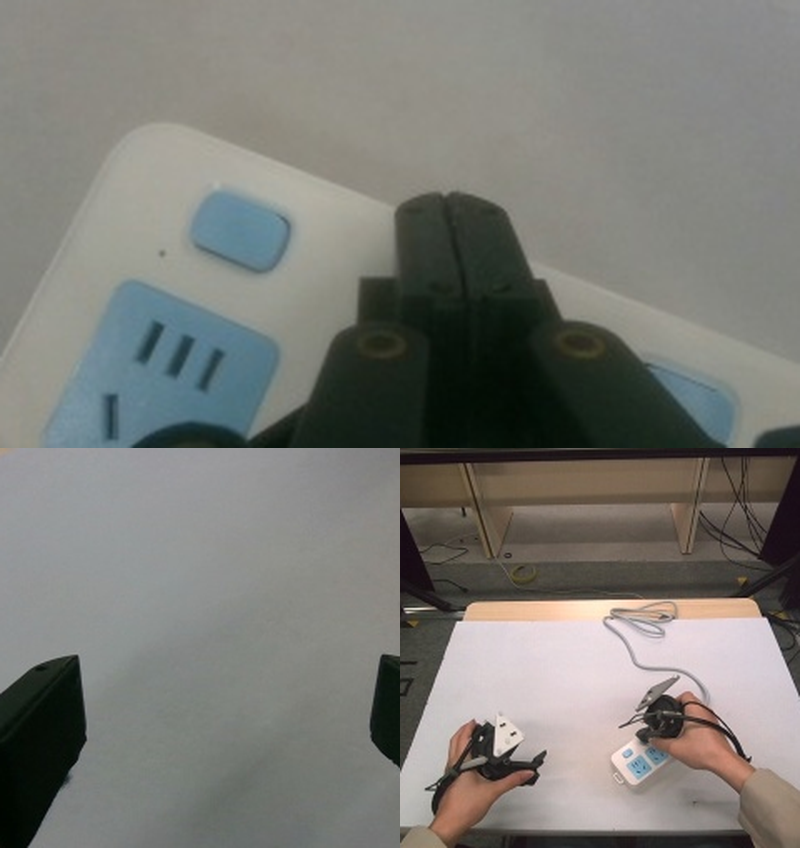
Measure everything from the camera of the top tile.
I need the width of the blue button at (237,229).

It measures about 0.012 m.

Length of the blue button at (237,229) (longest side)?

close to 0.019 m

